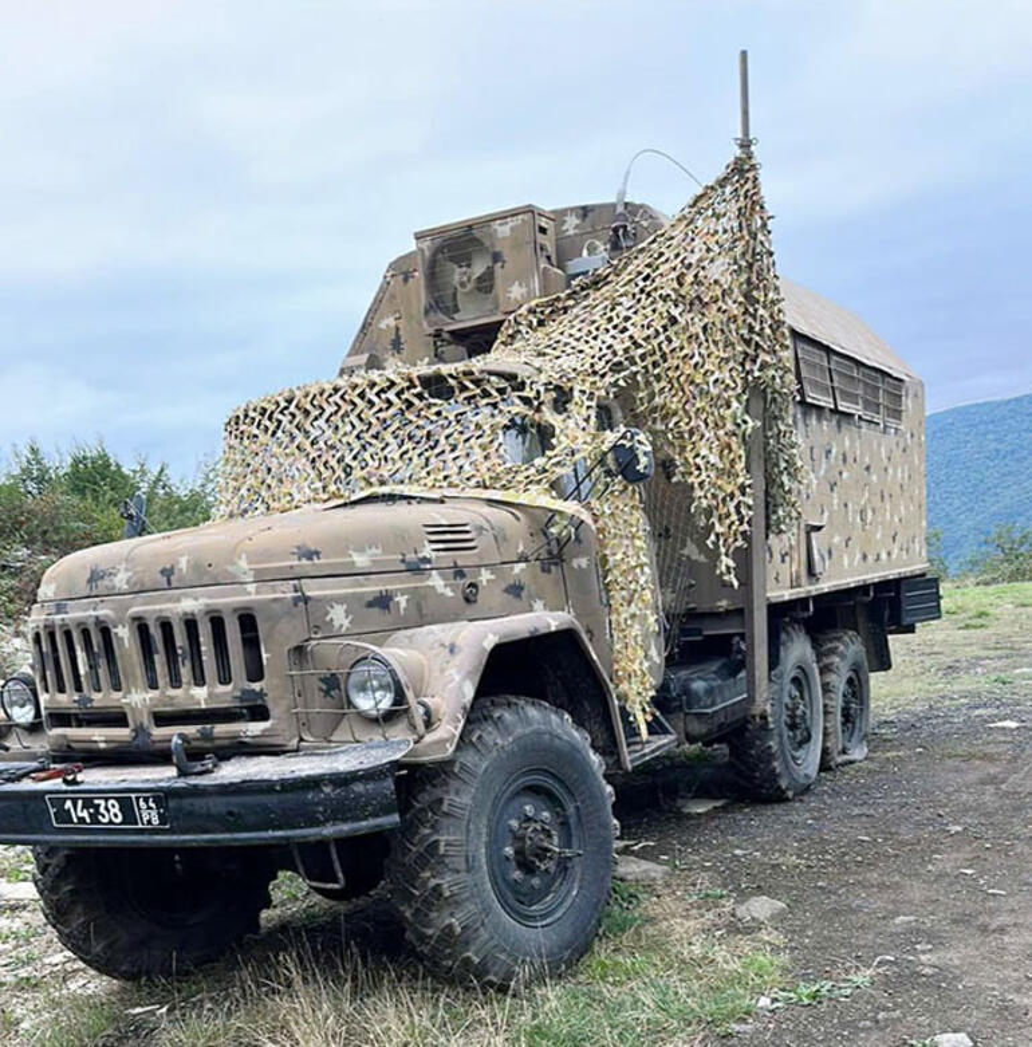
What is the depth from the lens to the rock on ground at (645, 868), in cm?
621.1
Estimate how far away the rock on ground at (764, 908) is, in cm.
540.6
